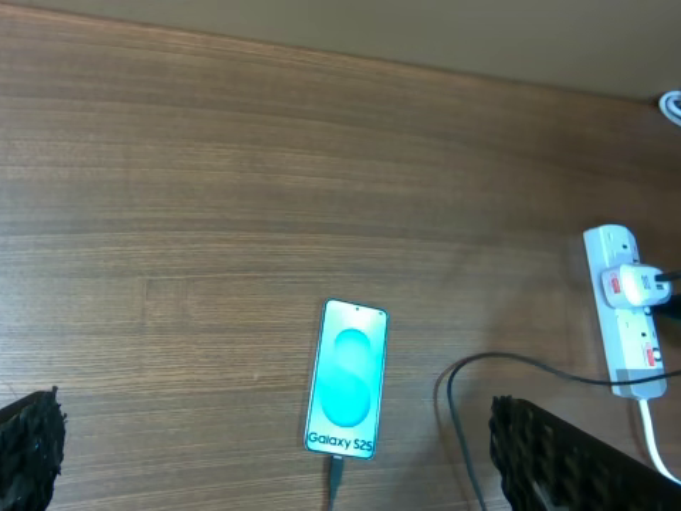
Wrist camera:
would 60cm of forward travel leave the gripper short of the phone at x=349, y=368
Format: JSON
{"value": false}
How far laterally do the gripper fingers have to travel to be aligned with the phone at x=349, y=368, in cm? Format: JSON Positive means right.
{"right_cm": 6.3}
